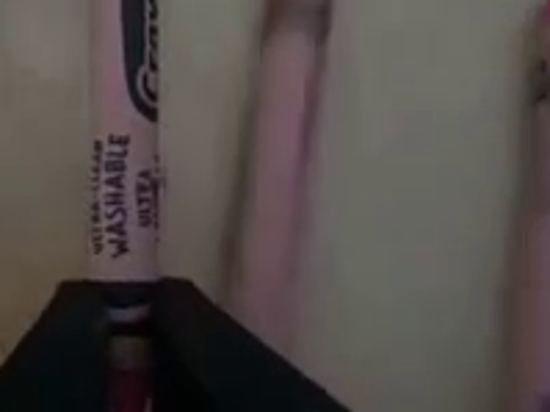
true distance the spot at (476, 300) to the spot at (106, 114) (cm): 6
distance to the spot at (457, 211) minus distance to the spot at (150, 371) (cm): 3
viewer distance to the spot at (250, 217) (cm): 12
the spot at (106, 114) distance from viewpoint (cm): 10
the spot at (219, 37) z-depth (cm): 13
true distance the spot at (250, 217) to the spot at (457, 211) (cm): 3
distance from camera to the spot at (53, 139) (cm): 12
